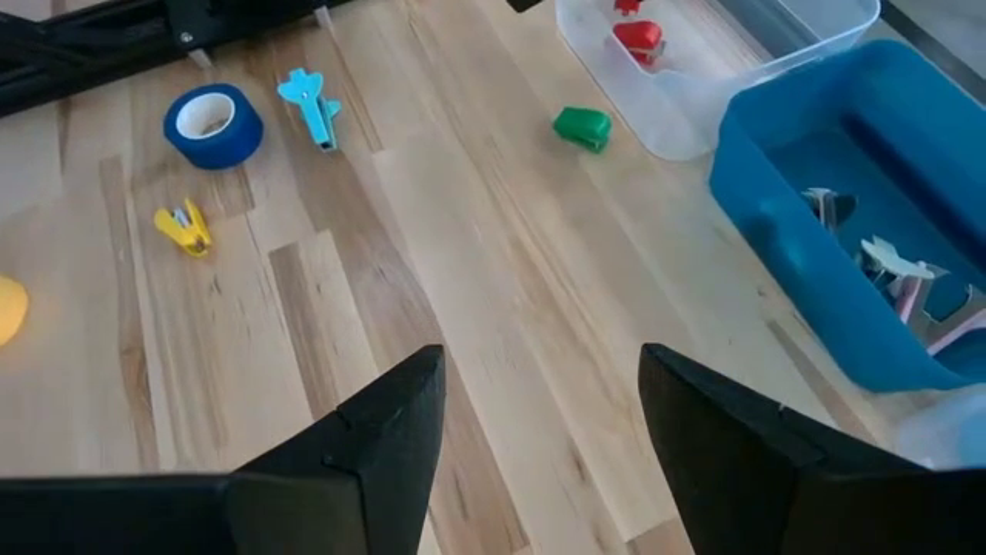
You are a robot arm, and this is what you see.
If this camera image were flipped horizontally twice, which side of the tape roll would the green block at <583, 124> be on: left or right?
right
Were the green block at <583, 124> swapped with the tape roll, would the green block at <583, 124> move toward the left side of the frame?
yes
